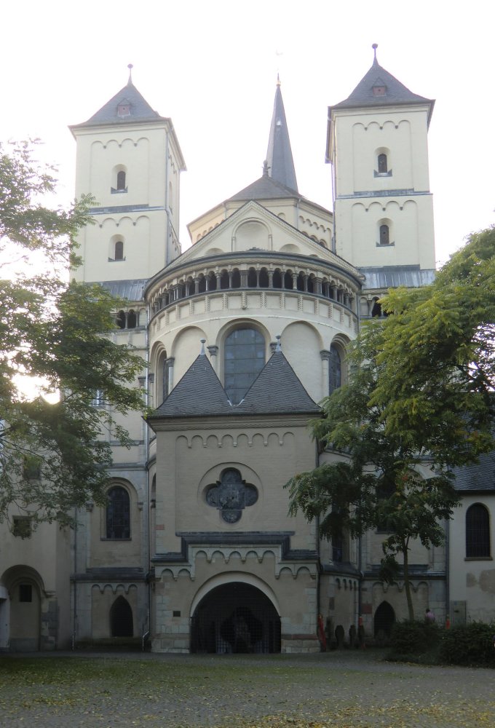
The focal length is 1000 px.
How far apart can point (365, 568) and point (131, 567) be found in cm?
1010

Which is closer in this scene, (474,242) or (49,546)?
(474,242)

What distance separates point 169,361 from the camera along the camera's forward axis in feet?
141

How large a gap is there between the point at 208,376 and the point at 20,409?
40.6 feet

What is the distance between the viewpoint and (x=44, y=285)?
26.6 meters

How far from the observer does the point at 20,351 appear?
83.1ft

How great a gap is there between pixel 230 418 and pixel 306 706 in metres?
18.2

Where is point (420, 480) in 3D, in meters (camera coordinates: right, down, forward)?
(5.41, 3.65, 31.17)

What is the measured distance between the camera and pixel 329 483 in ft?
101

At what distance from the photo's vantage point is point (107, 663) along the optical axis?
26766 mm

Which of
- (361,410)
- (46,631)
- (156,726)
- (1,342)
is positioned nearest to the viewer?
(156,726)

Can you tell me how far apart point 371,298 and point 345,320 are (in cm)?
261

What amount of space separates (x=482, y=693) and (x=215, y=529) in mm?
16313

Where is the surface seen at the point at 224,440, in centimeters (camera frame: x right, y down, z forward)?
(-81, 270, 3538)

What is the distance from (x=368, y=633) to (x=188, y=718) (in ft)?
81.7

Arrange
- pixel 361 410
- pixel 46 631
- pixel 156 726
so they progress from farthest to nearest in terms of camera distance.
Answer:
pixel 46 631, pixel 361 410, pixel 156 726

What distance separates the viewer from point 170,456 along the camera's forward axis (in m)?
35.3

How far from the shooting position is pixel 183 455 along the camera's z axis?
35.4 meters

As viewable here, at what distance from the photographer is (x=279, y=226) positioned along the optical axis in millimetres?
45312

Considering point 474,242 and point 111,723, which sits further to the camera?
point 474,242

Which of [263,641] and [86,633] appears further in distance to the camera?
[86,633]

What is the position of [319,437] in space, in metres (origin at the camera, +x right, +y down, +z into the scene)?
(2.35, 2.38, 32.41)

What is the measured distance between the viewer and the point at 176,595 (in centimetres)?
3347
